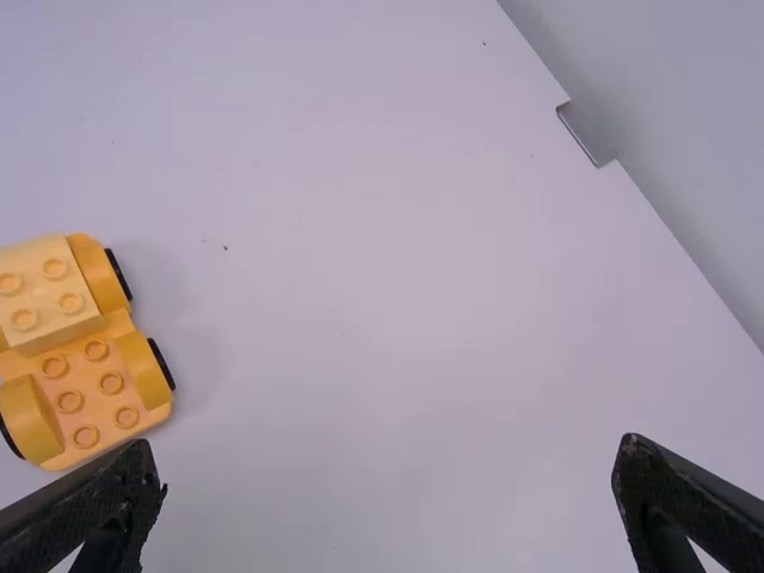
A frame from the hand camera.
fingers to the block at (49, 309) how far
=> 16.1 centimetres
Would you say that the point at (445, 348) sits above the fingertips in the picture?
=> yes
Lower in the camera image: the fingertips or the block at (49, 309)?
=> the fingertips
